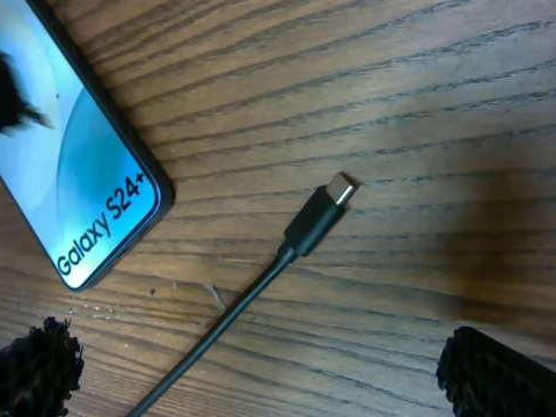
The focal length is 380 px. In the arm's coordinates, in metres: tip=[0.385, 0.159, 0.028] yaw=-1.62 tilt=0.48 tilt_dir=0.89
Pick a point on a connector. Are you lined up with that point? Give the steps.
Connector: pixel (316, 218)
Where the gripper would land: (309, 296)
Error right in the image ≈ 0.004 m
Error up in the image ≈ 0.027 m
Image right, in the arm's axes = (cos(yaw), sin(yaw)) = (cos(-1.62), sin(-1.62)) = (-0.049, -0.999)
Image up, in the arm's axes = (-sin(yaw), cos(yaw)) = (0.999, -0.049)
Move = error right × image right + error up × image up = 0.004 × (-0.049, -0.999) + 0.027 × (0.999, -0.049) = (0.027, -0.005) m
New position = tip + move = (0.385, 0.159) + (0.027, -0.005) = (0.412, 0.154) m
Distance to move = √(0.027² + (-0.005)²) = 0.027 m
Lined up (within 0.02 m)? 0.027 ≥ 0.02, so no
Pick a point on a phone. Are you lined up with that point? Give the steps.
Phone: pixel (82, 175)
Where the gripper would land: (309, 296)
Error right in the image ≈ -0.095 m
Error up in the image ≈ 0.037 m
Image right, in the arm's axes = (cos(yaw), sin(yaw)) = (cos(-1.62), sin(-1.62)) = (-0.049, -0.999)
Image up, in the arm's axes = (-sin(yaw), cos(yaw)) = (0.999, -0.049)
Move = error right × image right + error up × image up = -0.095 × (-0.049, -0.999) + 0.037 × (0.999, -0.049) = (0.042, 0.093) m
New position = tip + move = (0.385, 0.159) + (0.042, 0.093) = (0.427, 0.252) m
Distance to move = √(0.042² + 0.093²) = 0.102 m
Lined up (within 0.02 m)? 0.102 ≥ 0.02, so no
